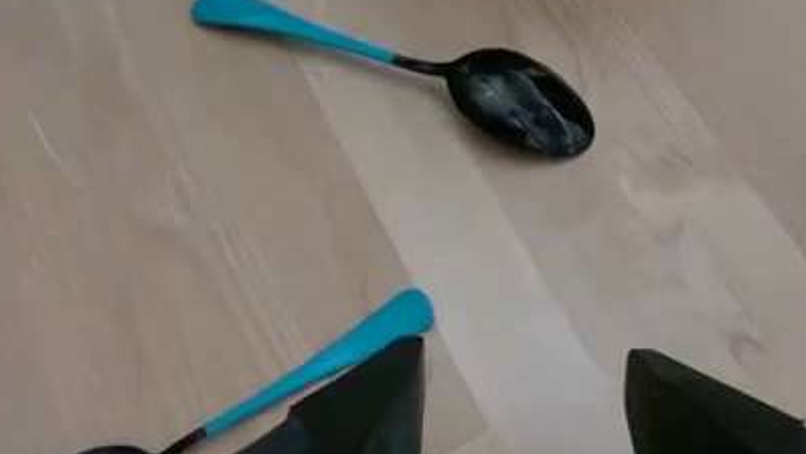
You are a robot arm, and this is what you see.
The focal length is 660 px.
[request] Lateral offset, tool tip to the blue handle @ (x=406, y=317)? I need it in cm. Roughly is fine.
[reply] The arm's lateral step to align the jaws with the blue handle @ (x=406, y=317) is 4 centimetres to the left.
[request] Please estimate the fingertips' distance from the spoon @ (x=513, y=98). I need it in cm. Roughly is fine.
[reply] The straight-line distance between the gripper tips and the spoon @ (x=513, y=98) is 18 centimetres.
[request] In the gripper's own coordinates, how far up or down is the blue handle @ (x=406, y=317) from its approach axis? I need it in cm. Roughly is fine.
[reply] For the arm to point straight at the blue handle @ (x=406, y=317), its up/down shift in the gripper frame is 6 centimetres down.
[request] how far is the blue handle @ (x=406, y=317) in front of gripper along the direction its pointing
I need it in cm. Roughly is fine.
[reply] The gripper's remaining advance to be level with the blue handle @ (x=406, y=317) is 13 centimetres.
